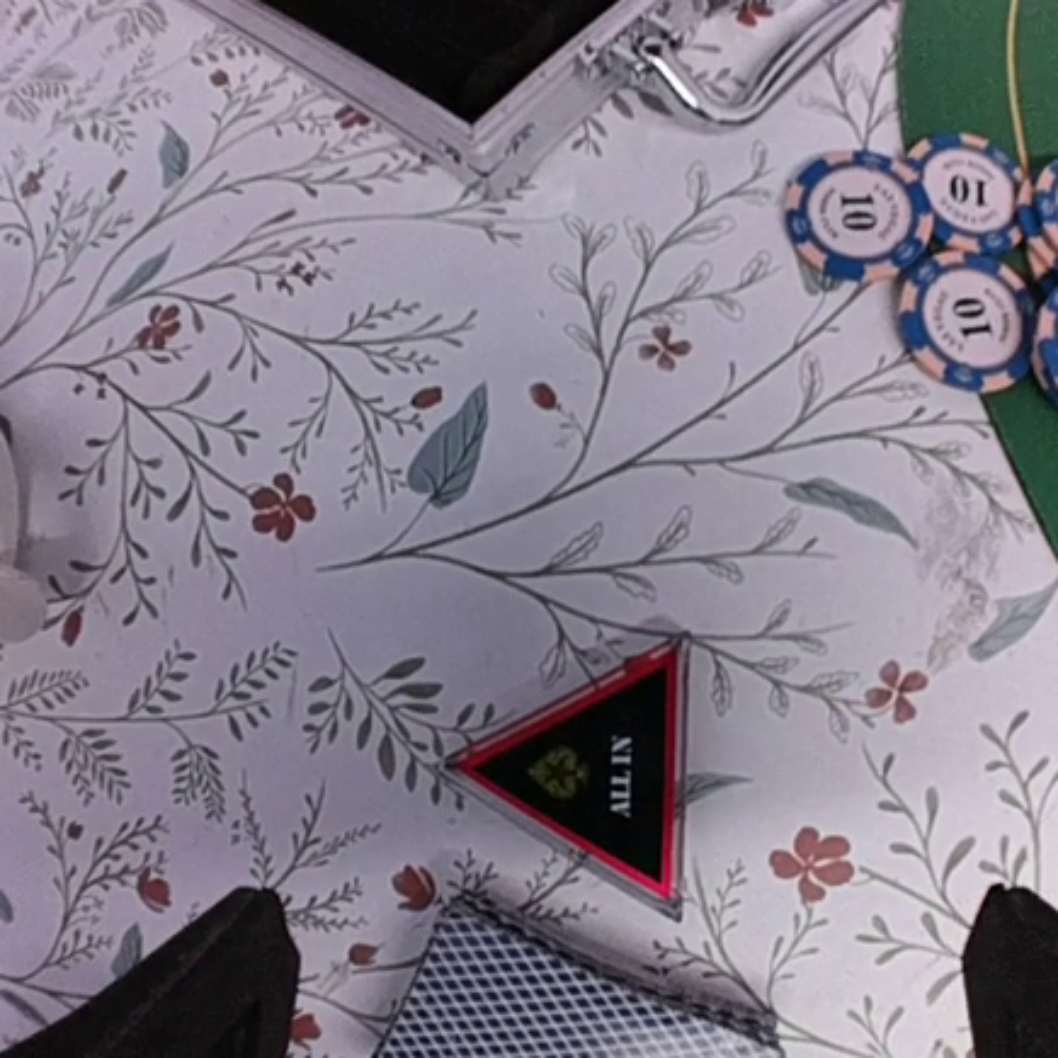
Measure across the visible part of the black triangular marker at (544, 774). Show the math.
Real size ≈ 5.4 cm
Endpoints: (457, 774), (683, 774)
Apparent size = 683 − 457 = 226 px
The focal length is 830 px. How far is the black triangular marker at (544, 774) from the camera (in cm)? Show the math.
Distance = focal length × real size ÷ apparent size = 830 × 5.4 ÷ 226 = 19.8 cm
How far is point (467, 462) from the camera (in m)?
0.206
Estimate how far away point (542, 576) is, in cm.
20.0
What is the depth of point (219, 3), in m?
0.215
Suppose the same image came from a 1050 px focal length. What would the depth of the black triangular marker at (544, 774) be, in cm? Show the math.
Distance = focal length × real size ÷ apparent size = 1050 × 5.4 ÷ 226 = 25.1 cm
